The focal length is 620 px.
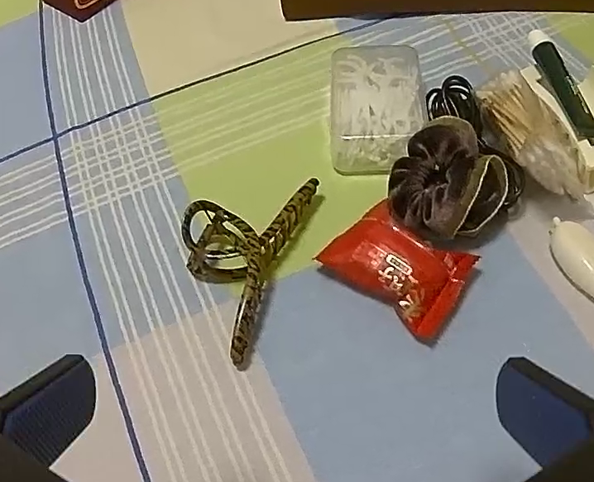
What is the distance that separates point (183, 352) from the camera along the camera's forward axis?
0.303 meters

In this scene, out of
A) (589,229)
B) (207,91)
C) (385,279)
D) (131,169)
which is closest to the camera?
(385,279)

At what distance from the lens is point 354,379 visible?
28.6 cm

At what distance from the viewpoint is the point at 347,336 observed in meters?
0.299

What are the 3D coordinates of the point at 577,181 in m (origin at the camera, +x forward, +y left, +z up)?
(0.305, -0.150, 0.031)

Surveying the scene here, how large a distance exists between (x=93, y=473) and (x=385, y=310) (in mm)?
164

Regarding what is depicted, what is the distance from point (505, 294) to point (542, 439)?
19.7 centimetres

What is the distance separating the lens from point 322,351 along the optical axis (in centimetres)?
29.6

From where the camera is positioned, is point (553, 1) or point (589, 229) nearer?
point (589, 229)

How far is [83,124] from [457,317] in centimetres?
27.7

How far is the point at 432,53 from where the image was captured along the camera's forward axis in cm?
41.1

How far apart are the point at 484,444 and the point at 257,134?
22.9 centimetres

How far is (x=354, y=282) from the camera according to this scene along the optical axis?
0.303 meters

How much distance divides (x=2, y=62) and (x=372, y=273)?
360 mm

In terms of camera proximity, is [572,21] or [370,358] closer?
[370,358]

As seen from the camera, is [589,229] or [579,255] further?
[589,229]

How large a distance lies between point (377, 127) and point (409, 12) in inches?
5.83

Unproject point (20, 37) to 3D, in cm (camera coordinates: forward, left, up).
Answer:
(47.0, 23.7, 17.2)

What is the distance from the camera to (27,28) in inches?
18.68

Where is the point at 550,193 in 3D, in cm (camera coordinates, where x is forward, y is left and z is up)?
(33.2, -14.5, 2.6)

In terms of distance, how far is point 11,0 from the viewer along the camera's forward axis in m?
0.504

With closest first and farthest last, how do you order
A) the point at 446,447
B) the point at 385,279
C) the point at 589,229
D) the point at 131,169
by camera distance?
the point at 446,447, the point at 385,279, the point at 589,229, the point at 131,169

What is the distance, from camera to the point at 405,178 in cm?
31.7
